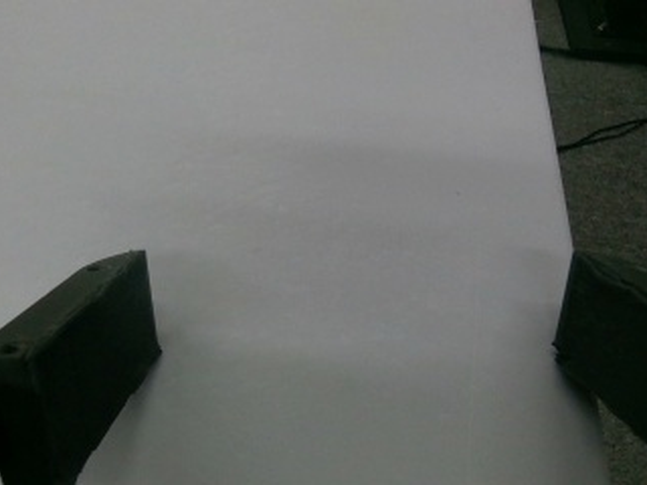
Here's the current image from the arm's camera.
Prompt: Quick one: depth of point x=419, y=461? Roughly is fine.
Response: About 11 centimeters from the camera.

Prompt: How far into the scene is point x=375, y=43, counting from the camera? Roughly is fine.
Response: 16 centimeters.

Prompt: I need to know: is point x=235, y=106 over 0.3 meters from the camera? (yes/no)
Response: no

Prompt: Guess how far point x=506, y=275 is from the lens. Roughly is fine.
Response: Maybe 13 centimeters.

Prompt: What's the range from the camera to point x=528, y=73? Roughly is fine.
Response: Its depth is about 16 centimeters.

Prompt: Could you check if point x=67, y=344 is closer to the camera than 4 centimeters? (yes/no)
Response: no

